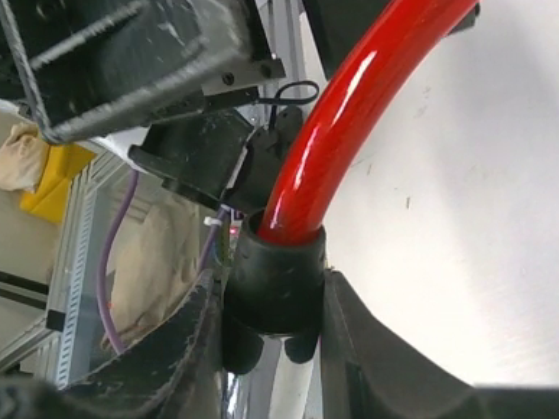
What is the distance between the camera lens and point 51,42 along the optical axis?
0.557 ft

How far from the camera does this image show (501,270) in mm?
349

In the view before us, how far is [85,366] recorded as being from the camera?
76.5 centimetres

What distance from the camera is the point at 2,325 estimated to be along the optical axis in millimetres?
2434

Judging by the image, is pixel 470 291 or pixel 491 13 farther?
pixel 491 13

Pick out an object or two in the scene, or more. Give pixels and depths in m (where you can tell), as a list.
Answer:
- lock barrel [275, 286]: 0.127 m
- red cable lock [393, 80]

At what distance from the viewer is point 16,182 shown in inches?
103.02

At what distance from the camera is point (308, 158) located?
4.71 inches

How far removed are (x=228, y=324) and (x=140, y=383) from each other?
40 millimetres

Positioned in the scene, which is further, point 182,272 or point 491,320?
point 182,272

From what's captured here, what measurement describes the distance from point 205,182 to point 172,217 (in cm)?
61.9

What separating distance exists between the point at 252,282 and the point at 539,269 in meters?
0.26

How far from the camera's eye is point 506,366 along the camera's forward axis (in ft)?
1.07

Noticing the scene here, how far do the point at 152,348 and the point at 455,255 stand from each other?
0.32 m

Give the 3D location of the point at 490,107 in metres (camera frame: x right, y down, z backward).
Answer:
(0.152, -0.073, -0.403)

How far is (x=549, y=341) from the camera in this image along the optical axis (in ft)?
1.02

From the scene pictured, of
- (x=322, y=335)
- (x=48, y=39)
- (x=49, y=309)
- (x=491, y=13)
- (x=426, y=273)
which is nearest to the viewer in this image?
(x=322, y=335)

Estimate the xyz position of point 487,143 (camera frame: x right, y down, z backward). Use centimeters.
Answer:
(14.6, -4.6, -39.3)
